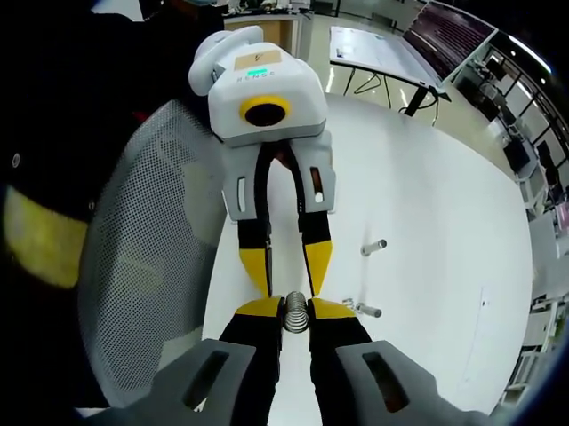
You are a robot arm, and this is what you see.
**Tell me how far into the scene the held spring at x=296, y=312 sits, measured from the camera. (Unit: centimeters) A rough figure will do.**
10 centimeters

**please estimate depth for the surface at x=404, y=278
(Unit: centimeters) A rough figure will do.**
26 centimeters

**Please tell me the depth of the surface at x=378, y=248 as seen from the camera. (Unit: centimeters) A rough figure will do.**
23 centimeters

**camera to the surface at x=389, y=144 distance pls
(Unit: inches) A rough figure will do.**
14 inches

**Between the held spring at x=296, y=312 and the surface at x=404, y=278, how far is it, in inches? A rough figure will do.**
10 inches

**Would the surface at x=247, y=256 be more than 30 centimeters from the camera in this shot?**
no

